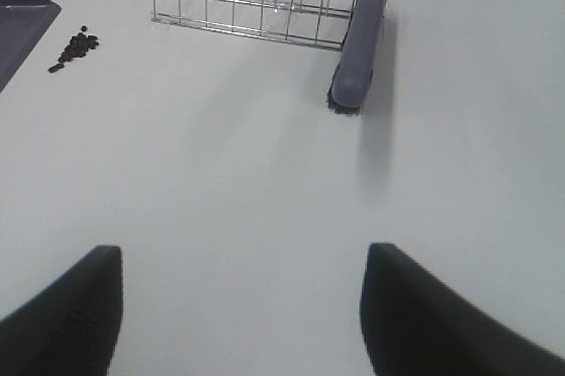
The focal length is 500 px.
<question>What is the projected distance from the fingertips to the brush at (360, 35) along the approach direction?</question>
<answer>approximately 0.368 meters</answer>
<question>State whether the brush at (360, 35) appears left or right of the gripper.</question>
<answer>right</answer>
